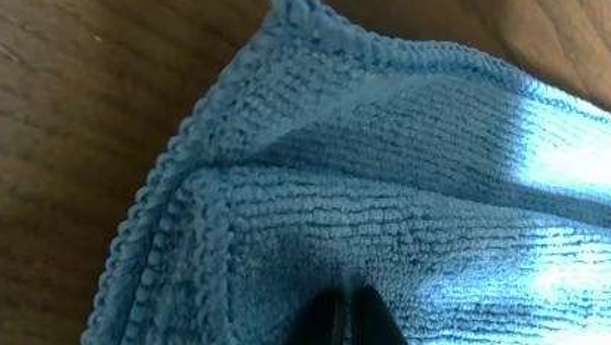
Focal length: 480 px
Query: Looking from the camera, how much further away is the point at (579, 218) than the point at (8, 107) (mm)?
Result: It's 77 mm farther away.
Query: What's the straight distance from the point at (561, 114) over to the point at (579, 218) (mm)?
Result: Just about 42 mm.
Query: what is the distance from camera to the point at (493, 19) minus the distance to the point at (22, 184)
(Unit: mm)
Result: The point at (493, 19) is 33 mm farther back.
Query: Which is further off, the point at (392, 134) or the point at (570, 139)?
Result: That would be the point at (570, 139).
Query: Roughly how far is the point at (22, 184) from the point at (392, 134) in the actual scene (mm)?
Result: roughly 66 mm
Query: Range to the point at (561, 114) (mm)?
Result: About 121 mm.
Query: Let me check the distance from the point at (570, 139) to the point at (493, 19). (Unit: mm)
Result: Looks like 45 mm.
